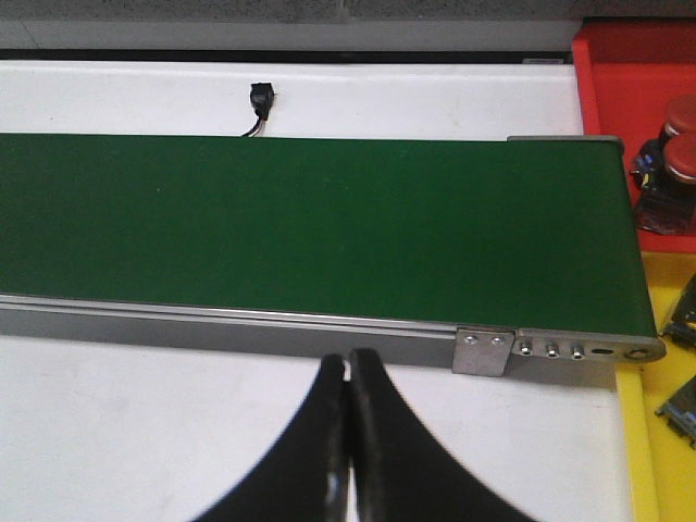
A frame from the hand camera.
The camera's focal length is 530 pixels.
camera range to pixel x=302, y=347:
367 millimeters.
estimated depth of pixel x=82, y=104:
570 millimeters.
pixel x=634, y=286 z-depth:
315 millimeters.
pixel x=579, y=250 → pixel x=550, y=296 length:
38 millimeters.
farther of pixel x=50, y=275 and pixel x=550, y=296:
Pixel x=50, y=275.
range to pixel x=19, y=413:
389 millimeters.
